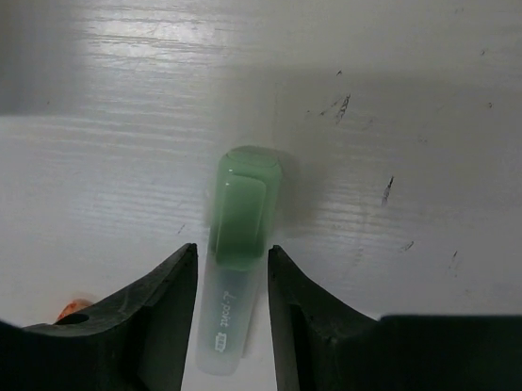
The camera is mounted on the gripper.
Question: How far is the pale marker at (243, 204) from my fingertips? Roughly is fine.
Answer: Approximately 1 in

